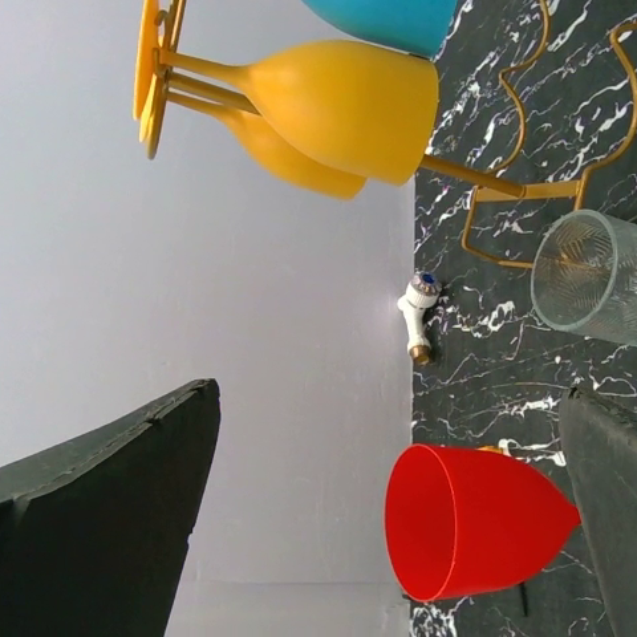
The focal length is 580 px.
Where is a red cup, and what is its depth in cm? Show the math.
Position in the image: (479, 516)
Opposite edges: (482, 451), (482, 592)
Size in pixels = 592 - 451 = 141 px
True size ≈ 7.2 cm
Depth = focal length · true size / size in pixels = 580 · 7.2 / 141 = 29.6 cm
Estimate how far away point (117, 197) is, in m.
0.612
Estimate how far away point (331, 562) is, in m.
0.606
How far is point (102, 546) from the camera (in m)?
0.091
